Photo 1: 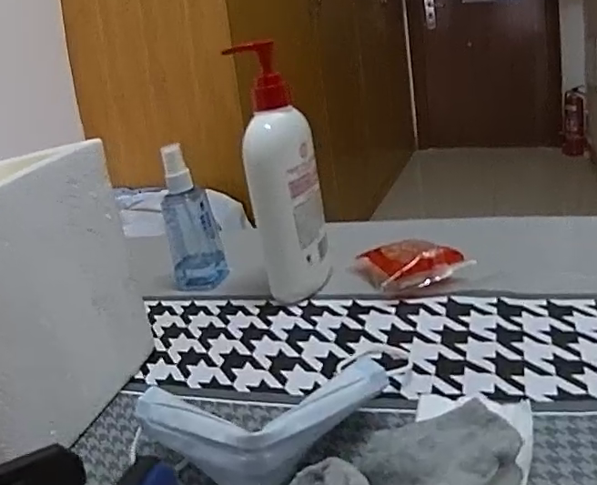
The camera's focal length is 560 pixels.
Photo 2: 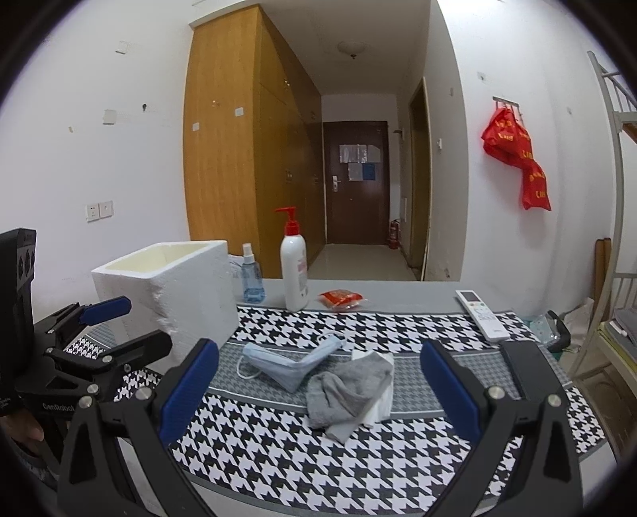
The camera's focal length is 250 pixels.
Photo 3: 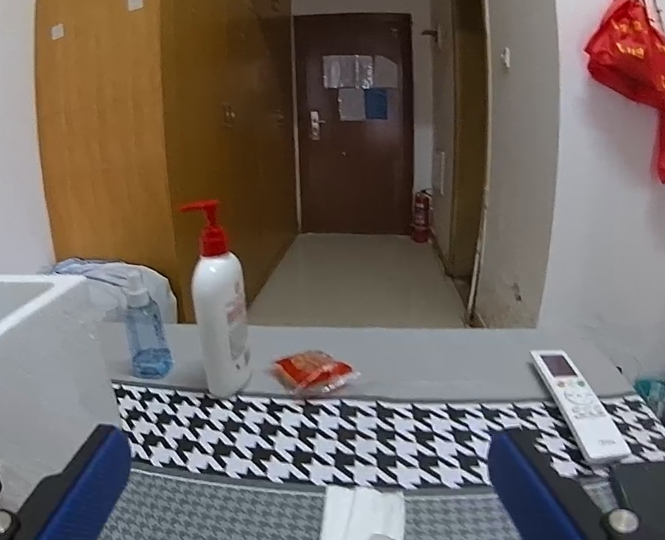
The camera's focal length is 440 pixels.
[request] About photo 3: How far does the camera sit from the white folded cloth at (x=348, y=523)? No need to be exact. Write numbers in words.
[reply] ten inches
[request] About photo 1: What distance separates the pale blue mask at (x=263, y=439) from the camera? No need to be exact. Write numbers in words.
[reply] nine inches
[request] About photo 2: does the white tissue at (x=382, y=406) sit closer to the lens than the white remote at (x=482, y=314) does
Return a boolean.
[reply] true
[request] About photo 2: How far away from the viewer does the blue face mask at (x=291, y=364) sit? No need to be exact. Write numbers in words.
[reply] ten inches
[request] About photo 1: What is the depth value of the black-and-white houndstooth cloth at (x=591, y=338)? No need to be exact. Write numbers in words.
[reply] twelve inches
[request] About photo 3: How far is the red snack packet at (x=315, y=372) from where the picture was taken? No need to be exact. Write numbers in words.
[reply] seventeen inches
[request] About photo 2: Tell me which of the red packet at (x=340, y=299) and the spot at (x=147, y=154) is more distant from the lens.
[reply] the spot at (x=147, y=154)
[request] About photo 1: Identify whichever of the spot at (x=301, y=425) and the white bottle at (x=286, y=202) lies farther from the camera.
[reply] the white bottle at (x=286, y=202)
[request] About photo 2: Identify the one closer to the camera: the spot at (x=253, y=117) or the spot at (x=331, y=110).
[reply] the spot at (x=253, y=117)
